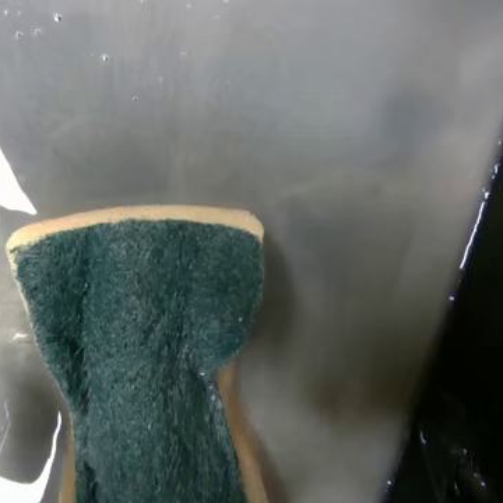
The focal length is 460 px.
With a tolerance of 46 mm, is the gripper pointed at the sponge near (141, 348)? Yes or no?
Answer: Yes
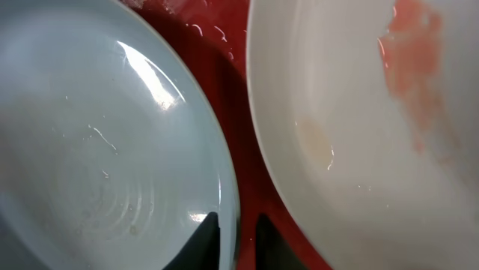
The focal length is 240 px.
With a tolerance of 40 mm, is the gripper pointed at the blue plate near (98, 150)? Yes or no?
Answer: No
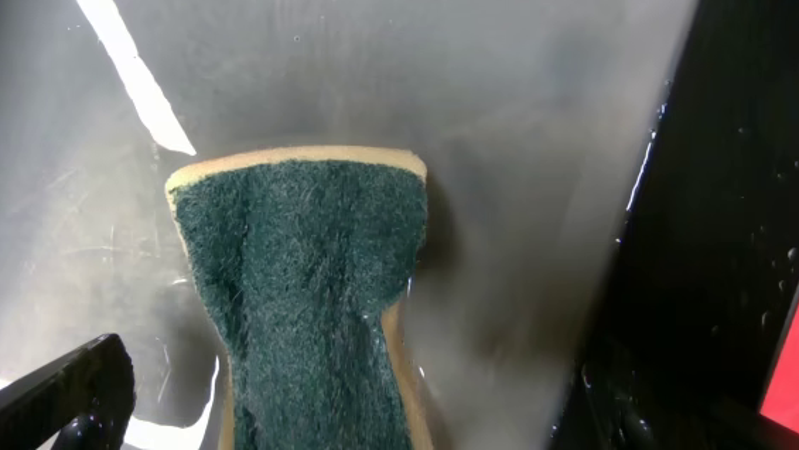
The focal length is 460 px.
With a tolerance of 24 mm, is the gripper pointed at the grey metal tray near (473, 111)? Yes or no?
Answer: No
